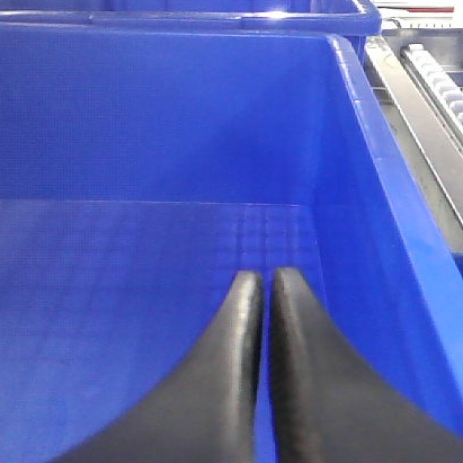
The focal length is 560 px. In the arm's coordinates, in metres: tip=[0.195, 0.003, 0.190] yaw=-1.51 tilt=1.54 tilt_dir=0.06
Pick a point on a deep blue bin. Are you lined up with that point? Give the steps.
Deep blue bin: at (107, 175)
Spot straight below the gripper: below the picture
Error right in the picture ~ -0.133 m
Error up in the picture ~ 0.344 m
Picture right, in the arm's axes = (cos(yaw), sin(yaw)) = (cos(-1.51), sin(-1.51)) = (0.061, -0.998)
Picture up, in the arm's axes = (-sin(yaw), cos(yaw)) = (0.998, 0.061)
Move = error right * picture right + error up * picture up = -0.133 * (0.061, -0.998) + 0.344 * (0.998, 0.061) = (0.335, 0.154) m
Target = tip + move = (0.195, 0.003) + (0.335, 0.154) = (0.530, 0.157) m
Distance to move = sqrt(0.335**2 + 0.154**2) = 0.369 m
Lined up (within 0.02 m)? 0.369 >= 0.02, so no
